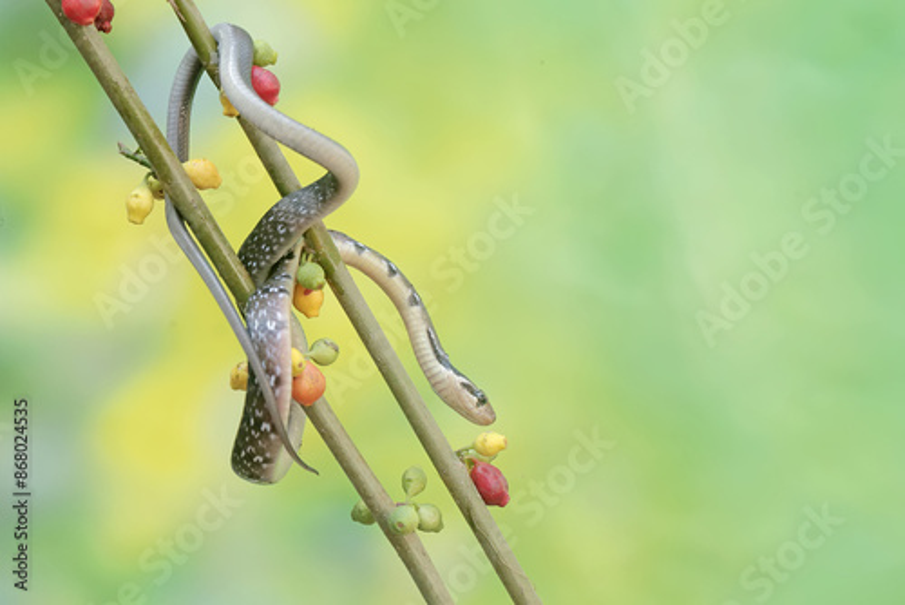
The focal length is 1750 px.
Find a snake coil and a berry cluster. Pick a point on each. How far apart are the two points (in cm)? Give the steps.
Snake coil: pixel (283, 263), depth ~ 87.4 cm
Berry cluster: pixel (406, 509), depth ~ 86.4 cm
Difference in the image plane ~ 13.6 cm
Depth difference = 87.4 - 86.4 = 1.0 cm
Straight-line distance = sqrt(difference in the image plane**2 + depth difference**2) = sqrt(13.6**2 + 1.0**2) = 13.6 cm
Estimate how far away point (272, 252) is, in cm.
86.7
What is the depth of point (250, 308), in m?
0.85
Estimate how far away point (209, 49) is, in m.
0.85
